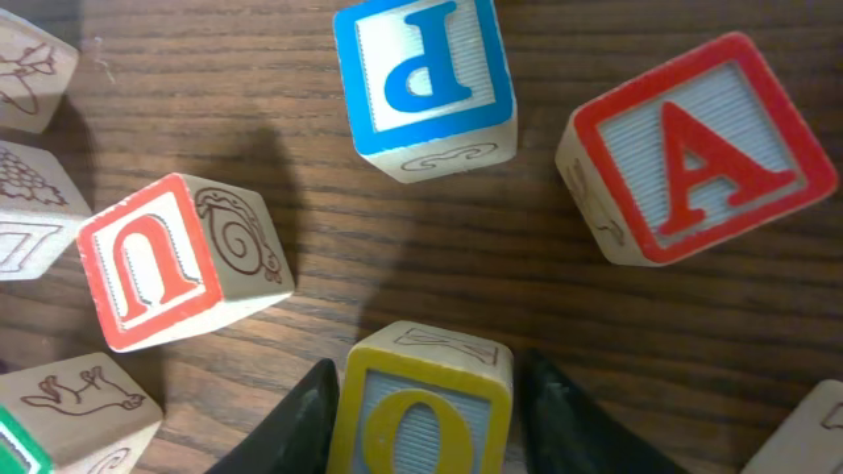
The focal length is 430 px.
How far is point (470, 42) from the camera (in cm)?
7.5
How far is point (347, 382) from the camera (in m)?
0.08
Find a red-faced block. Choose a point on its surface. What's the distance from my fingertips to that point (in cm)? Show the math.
Where the fingertips would meet: pixel (416, 391), depth ≈ 9.5 cm
Red-faced block: pixel (692, 159), depth ≈ 6.7 cm
Ahead = object depth - fingertip depth = 6.7 - 9.5 = -2.8 cm
Right of the fingertips ≈ 4.4 cm
Down from the fingertips ≈ -4.7 cm
Distance = √(ahead² + right² + down²) = √((-2.8)² + 4.4² + (-4.7)²) = 7.0 cm
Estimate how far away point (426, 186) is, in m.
0.11
